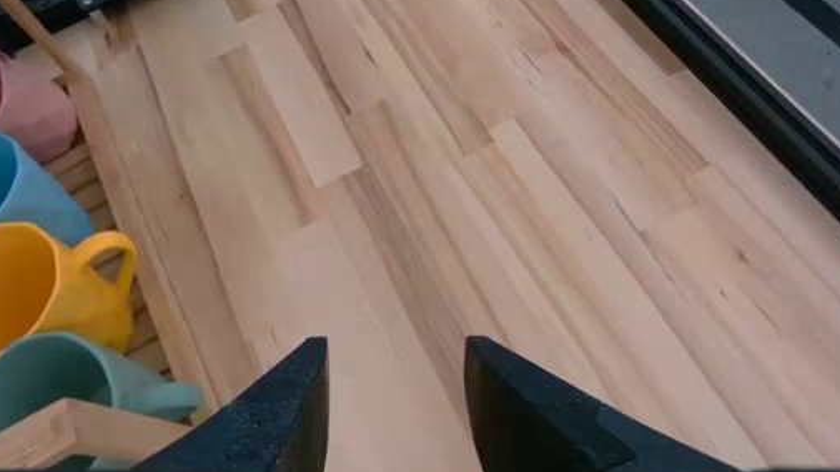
pre-approach fingertip alignment for the green mug at <54, 368>: left by 18.4 centimeters / down by 11.0 centimeters
forward gap from the gripper tips along the gripper's pointing direction to the green mug at <54, 368>: 17.6 centimeters
